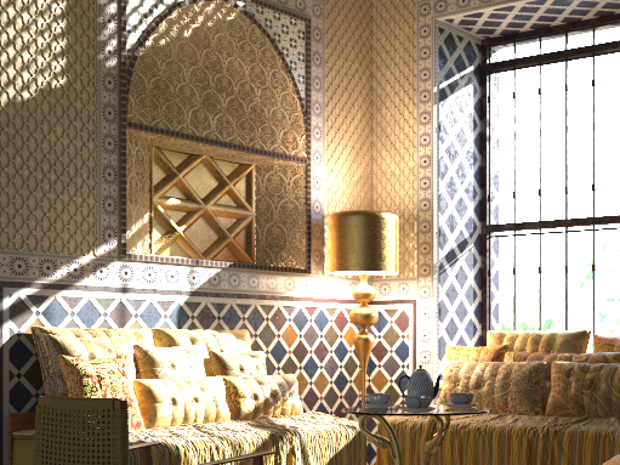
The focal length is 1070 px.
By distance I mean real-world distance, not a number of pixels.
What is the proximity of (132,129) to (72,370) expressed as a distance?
2.46 m

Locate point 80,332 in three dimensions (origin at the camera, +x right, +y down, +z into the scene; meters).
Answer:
(-1.84, 0.81, 8.91)

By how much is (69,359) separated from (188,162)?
287cm

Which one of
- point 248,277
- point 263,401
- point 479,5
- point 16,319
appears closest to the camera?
point 16,319

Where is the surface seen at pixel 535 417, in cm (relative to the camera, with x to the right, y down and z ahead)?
(206, 168, 962)

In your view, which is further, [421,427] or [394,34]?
[394,34]

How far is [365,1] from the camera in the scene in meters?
12.4

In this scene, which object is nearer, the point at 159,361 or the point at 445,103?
the point at 159,361

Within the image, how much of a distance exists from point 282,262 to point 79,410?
624cm

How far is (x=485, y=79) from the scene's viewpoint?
1248 centimetres

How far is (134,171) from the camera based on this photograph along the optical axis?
9.82m

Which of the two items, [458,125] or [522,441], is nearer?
[522,441]

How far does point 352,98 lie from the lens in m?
12.1

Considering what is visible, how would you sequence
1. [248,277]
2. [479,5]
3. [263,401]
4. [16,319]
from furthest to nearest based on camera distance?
[479,5] > [248,277] > [263,401] > [16,319]

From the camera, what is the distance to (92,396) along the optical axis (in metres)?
8.26

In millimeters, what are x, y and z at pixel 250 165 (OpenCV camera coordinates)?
(-591, -665, 11160)

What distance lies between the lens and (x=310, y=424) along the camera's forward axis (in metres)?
9.48

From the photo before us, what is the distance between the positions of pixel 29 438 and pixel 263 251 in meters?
3.55

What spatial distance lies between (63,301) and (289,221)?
2958mm

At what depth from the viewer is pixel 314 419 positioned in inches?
385

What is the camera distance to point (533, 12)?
11.5 metres

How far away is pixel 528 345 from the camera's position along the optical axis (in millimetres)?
10404

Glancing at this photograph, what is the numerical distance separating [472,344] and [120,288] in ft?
14.4
